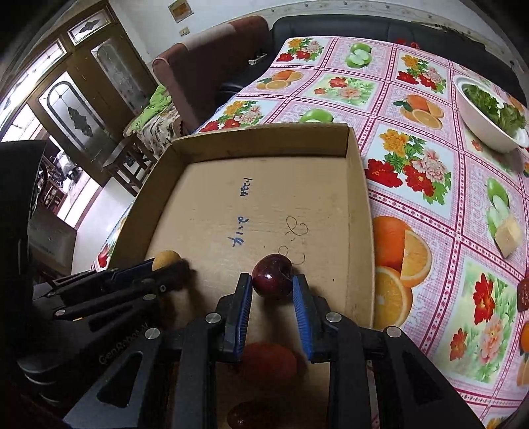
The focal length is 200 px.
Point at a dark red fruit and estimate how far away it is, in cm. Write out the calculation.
Location: (272, 275)
Endpoints: (270, 300), (273, 253)
Span in pixels = sqrt((273 - 270)^2 + (300 - 253)^2) = 47 px
True span ≈ 3.0 cm
Depth = focal length * true span / span in pixels = 200 * 3.0 / 47 = 12.8 cm
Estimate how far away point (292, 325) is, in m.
0.12
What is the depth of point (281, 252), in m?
0.15
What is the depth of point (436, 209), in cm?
13.5
